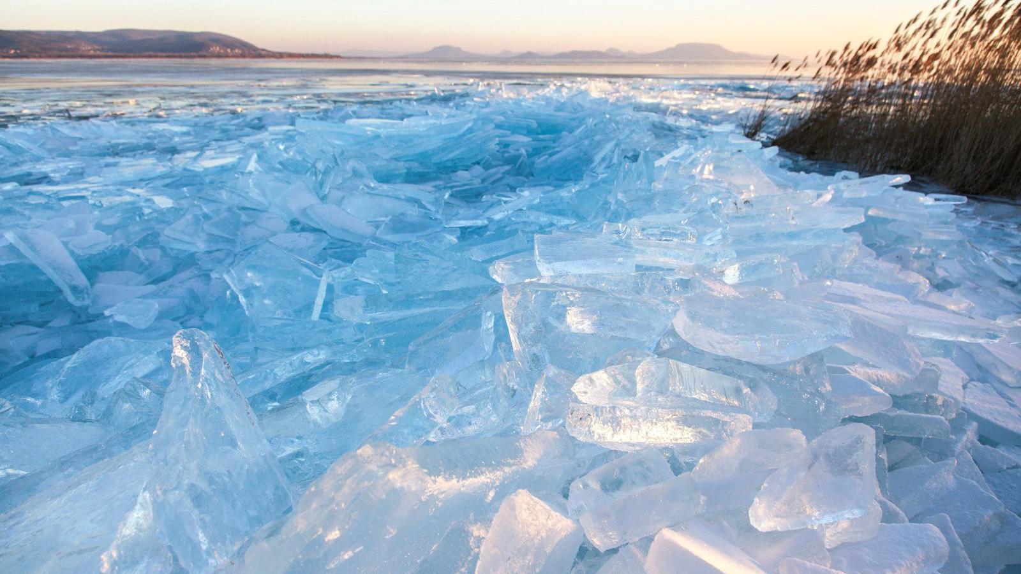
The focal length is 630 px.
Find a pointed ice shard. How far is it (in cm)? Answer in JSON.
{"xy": [200, 470], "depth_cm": 108.9}
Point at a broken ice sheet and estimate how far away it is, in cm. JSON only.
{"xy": [408, 504], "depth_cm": 102.5}
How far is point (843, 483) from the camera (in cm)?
104.4
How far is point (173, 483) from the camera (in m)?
1.059
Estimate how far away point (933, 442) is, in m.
1.446
